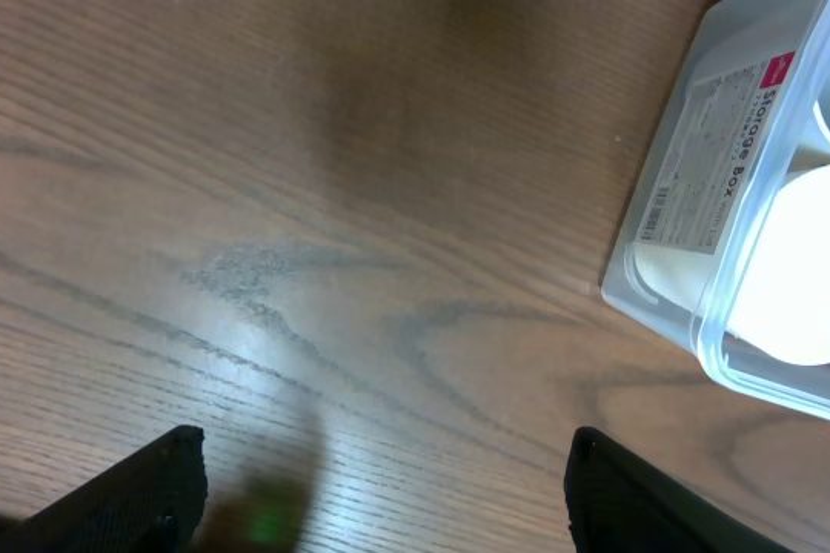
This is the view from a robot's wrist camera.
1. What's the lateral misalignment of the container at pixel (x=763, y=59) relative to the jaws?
Maybe 5.9in right.
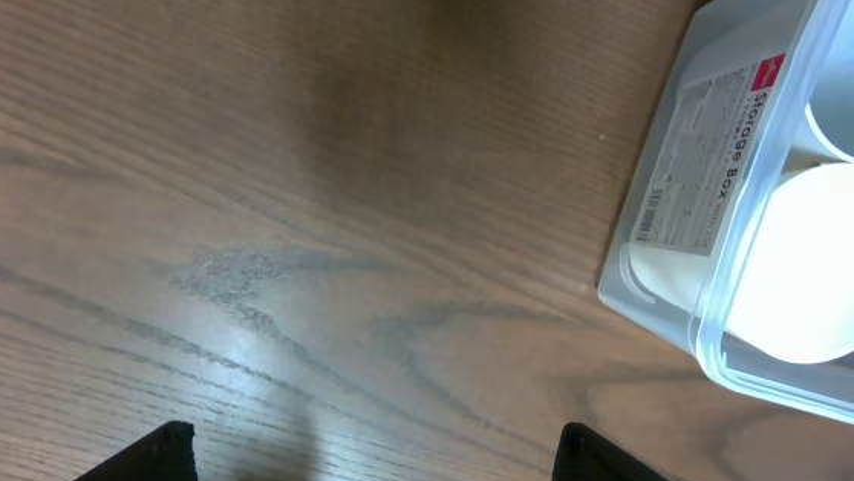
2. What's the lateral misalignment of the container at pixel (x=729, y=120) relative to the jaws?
Maybe 5.5in right.
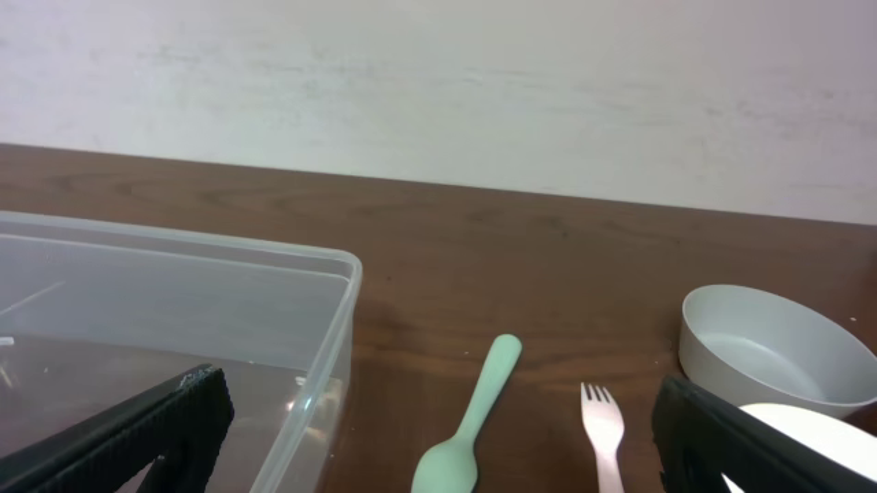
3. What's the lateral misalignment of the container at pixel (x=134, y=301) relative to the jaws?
Maybe 8.3in left.
